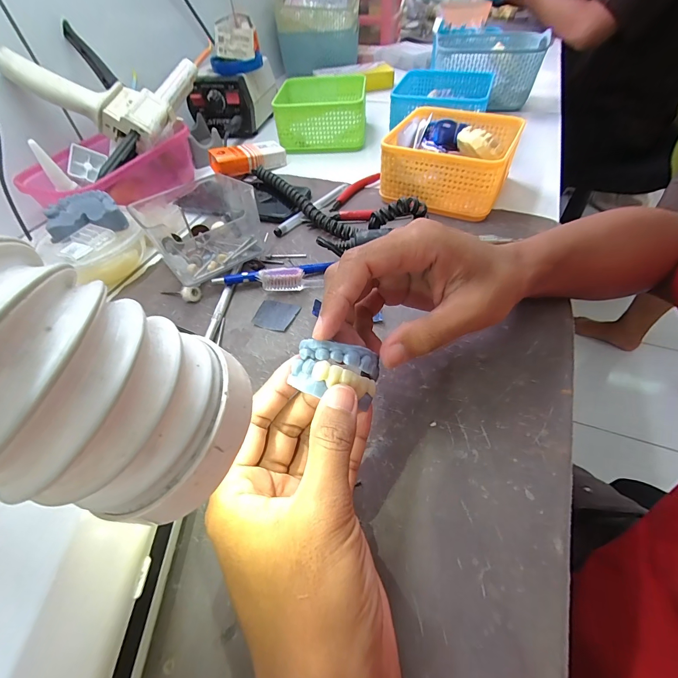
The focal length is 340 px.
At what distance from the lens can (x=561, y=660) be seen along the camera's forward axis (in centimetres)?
15.2

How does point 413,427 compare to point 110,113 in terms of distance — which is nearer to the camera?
point 413,427

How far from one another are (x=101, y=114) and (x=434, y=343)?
1.465ft

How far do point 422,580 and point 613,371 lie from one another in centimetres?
133.1

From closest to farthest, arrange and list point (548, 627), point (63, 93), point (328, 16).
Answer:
point (548, 627) < point (63, 93) < point (328, 16)

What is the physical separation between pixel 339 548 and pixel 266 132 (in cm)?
62.0

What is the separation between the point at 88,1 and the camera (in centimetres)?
48.5

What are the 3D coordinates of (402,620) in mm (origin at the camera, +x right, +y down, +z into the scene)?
(31, 136, 165)

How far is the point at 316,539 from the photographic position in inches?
4.82

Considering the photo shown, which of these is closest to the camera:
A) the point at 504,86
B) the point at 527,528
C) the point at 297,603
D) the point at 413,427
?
the point at 297,603

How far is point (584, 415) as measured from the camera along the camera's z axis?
3.984 feet

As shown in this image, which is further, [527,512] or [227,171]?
[227,171]

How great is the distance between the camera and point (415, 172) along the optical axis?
1.196ft

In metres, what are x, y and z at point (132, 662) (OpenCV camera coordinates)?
(-0.084, 0.132, 0.139)

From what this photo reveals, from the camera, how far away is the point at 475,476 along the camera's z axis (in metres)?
0.205

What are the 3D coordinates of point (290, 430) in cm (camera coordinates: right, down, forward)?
(-2.6, 5.0, 18.5)

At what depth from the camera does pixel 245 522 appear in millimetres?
142

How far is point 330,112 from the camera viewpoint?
0.462m

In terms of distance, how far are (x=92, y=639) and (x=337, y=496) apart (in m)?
0.105

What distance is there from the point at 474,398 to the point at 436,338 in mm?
84

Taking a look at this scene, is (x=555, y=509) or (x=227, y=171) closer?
(x=555, y=509)

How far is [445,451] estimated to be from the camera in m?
0.216

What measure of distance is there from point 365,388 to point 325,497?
0.192 ft
